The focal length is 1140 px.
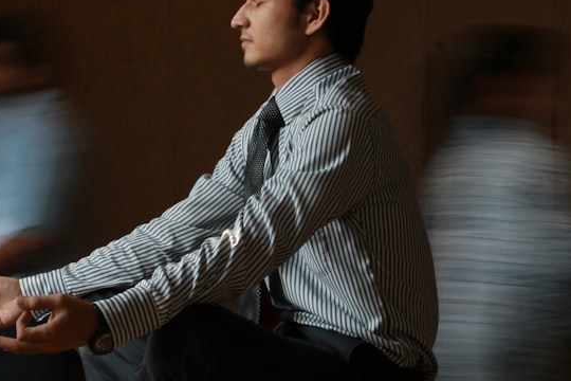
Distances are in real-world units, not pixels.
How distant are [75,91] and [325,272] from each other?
342 cm

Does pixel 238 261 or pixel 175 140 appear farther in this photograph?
pixel 175 140

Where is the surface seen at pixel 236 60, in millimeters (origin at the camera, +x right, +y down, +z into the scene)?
(-230, -604, 5356)

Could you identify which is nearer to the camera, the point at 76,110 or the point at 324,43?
the point at 324,43

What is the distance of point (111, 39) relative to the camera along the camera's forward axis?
5.24 metres

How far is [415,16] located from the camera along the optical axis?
5468mm

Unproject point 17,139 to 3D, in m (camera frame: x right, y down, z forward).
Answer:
(-0.78, -0.15, 3.30)

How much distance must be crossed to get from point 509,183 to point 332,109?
2.47 ft

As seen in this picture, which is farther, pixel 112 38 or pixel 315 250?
pixel 112 38

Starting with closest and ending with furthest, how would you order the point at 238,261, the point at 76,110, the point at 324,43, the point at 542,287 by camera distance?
1. the point at 238,261
2. the point at 324,43
3. the point at 542,287
4. the point at 76,110

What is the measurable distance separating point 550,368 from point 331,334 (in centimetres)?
82

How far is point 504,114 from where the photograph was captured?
8.95 ft

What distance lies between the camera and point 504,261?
2552mm

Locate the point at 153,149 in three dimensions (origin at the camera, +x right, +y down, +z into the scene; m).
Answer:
(-0.61, -0.19, 5.28)

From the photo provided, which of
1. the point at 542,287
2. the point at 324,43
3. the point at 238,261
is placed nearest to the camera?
the point at 238,261

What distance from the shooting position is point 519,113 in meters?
2.72

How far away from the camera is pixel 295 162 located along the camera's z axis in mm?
1903

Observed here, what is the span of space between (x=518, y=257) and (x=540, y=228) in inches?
3.2

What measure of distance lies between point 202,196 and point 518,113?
0.81 meters

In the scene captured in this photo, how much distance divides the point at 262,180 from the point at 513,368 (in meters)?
0.78

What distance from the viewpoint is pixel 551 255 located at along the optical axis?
2.57m

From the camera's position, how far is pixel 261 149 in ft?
7.27

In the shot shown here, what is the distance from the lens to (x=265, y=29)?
2.15 meters
